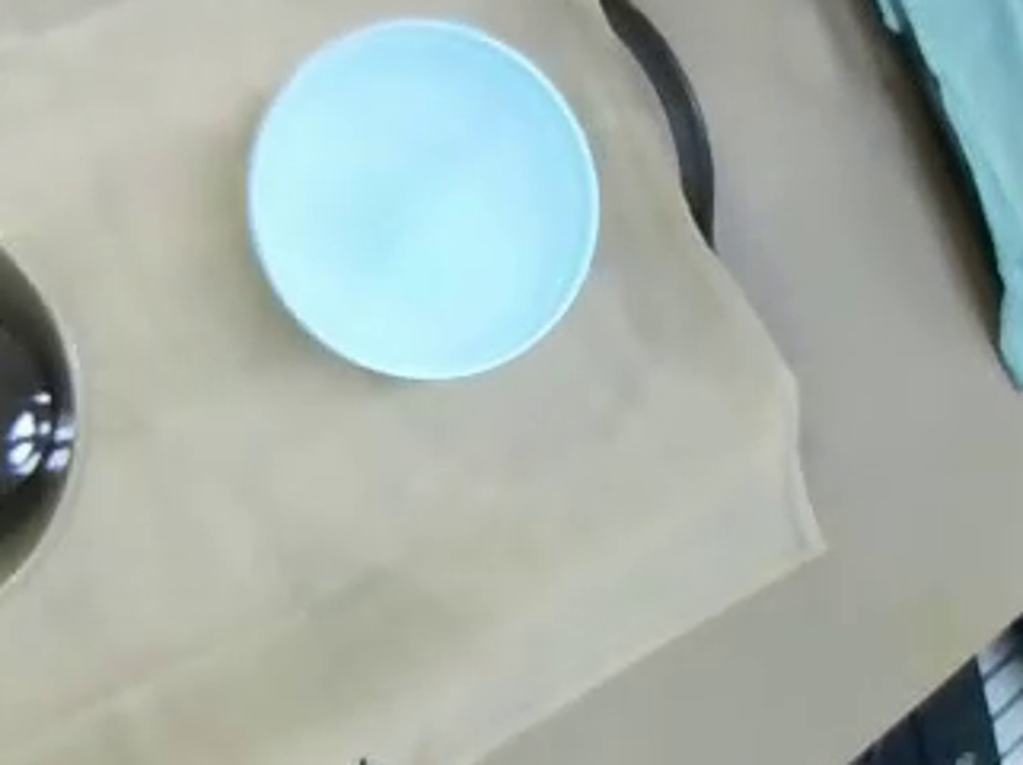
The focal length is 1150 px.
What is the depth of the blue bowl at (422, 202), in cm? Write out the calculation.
Actual size ≈ 11.5 cm
Opposite edges: (423, 20), (423, 380)
Size in the image = 380 − 20 = 360 px
Distance from the camera = focal length × actual size / size in the image = 1150 × 11.5 / 360 = 36.7 cm
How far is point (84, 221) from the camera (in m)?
0.349
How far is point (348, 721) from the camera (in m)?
0.377
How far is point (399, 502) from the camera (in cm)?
39.6
